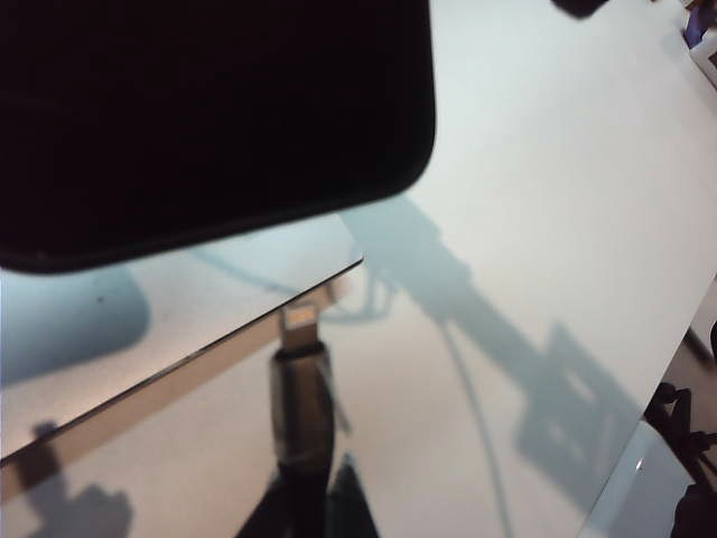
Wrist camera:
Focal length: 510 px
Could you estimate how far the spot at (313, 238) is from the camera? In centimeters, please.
25.1 cm
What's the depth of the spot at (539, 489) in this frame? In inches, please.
11.3 in
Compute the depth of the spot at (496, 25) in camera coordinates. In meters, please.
0.509 m
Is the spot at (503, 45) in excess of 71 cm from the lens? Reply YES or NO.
NO
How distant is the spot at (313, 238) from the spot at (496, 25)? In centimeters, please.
37.7 cm
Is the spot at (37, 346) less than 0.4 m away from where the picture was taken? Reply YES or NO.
YES
